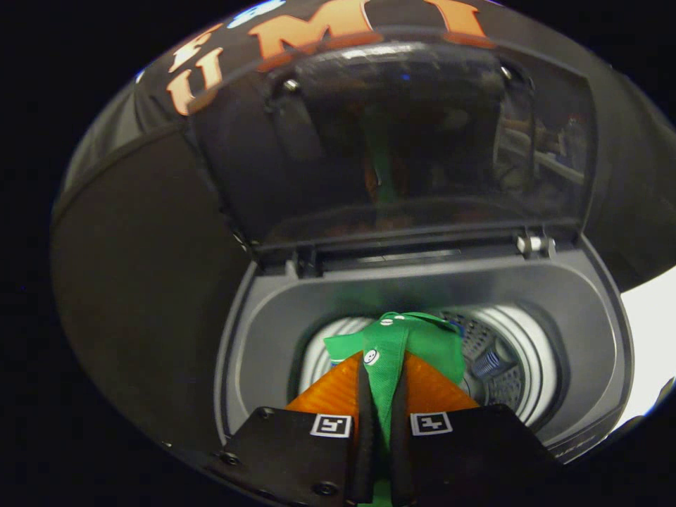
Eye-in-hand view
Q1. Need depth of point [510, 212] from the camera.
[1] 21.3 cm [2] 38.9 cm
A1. 1

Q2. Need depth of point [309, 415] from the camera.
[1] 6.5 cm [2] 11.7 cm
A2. 1

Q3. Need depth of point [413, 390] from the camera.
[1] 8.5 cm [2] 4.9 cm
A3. 1

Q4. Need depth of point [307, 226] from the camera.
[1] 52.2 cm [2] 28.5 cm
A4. 2

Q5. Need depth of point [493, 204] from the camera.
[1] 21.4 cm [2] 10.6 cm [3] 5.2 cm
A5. 1

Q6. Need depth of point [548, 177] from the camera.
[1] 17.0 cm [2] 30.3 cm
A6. 1

